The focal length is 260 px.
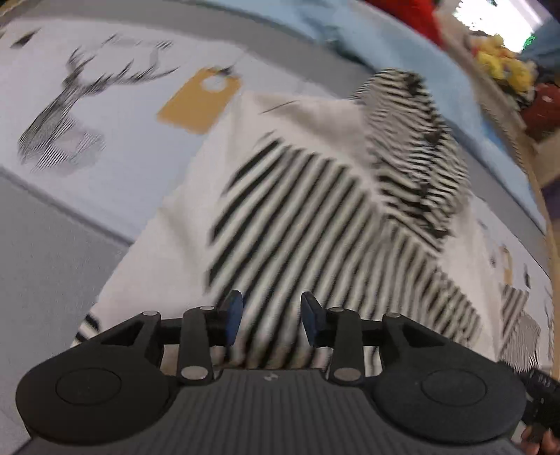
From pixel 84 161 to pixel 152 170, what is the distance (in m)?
0.076

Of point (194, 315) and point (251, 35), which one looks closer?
point (194, 315)

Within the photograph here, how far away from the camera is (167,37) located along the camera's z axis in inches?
11.54

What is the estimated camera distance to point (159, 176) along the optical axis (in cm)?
22.1

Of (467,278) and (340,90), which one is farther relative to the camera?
(340,90)

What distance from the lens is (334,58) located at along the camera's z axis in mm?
415

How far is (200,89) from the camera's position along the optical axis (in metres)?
0.274

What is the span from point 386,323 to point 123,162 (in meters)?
0.247

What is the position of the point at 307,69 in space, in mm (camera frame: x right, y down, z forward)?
(56, -275, 365)

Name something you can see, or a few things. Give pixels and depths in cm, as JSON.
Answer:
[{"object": "light blue sheet", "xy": [382, 42], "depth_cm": 41.1}]

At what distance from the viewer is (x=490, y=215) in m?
0.430

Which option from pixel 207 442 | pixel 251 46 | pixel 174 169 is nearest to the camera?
pixel 207 442

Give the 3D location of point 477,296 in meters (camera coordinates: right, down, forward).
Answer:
(0.327, 0.097, 0.315)

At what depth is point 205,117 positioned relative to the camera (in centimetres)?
26.1

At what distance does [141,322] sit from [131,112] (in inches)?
9.74

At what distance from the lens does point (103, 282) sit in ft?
0.574

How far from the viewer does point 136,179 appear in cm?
21.3

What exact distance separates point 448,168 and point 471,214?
94mm
